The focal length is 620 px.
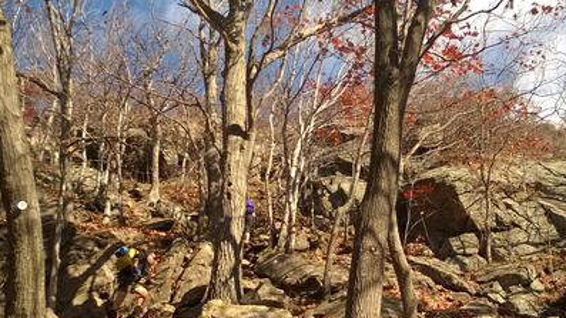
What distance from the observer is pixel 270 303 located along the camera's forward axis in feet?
37.0

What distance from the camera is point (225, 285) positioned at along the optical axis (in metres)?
10.8

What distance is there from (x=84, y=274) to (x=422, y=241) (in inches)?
441

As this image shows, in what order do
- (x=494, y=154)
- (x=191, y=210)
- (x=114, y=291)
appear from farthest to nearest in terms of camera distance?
(x=191, y=210) > (x=494, y=154) > (x=114, y=291)

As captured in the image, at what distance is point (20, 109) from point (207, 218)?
1022 cm

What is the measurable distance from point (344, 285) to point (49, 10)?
9.12 m

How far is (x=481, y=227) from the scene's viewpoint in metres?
19.2

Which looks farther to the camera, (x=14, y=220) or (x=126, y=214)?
(x=126, y=214)

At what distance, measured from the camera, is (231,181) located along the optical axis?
10775mm

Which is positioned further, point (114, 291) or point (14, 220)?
point (114, 291)

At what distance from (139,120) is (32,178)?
22171 millimetres

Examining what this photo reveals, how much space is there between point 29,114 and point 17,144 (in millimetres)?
24062

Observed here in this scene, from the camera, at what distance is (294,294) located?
13.4 metres

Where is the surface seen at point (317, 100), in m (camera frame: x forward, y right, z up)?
(16.27, 0.90, 1.49)

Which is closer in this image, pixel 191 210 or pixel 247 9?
pixel 247 9

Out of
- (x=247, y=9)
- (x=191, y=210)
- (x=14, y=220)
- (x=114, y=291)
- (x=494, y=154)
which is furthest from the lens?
(x=191, y=210)

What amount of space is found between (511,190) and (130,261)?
517 inches

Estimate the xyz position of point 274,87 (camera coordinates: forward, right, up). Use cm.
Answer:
(1537, -19, 171)

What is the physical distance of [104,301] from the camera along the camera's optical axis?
13912 mm

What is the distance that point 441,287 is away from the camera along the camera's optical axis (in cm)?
1434

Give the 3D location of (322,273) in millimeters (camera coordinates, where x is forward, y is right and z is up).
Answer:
(13847, 913, -2598)

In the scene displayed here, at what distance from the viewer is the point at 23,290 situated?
604cm

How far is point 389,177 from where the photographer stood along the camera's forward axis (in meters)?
6.66
